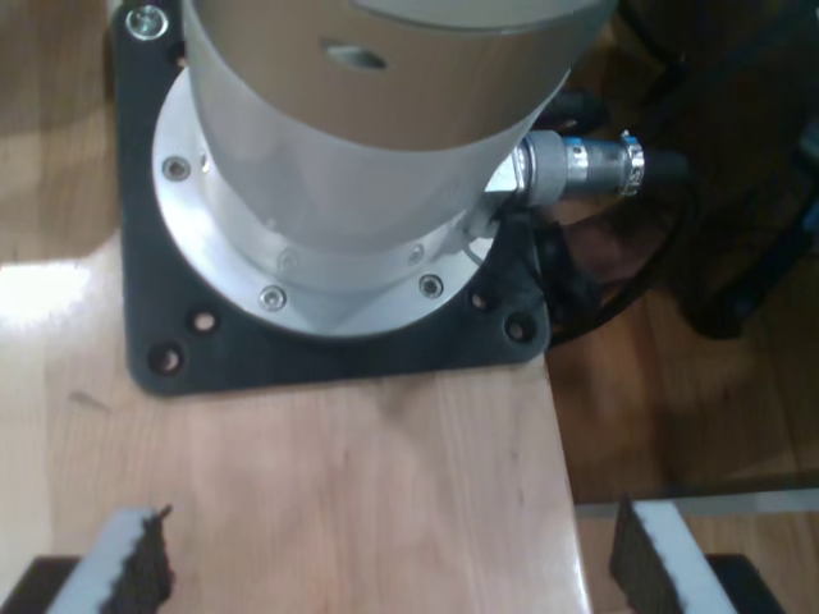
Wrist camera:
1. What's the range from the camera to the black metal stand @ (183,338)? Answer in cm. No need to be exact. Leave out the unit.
26
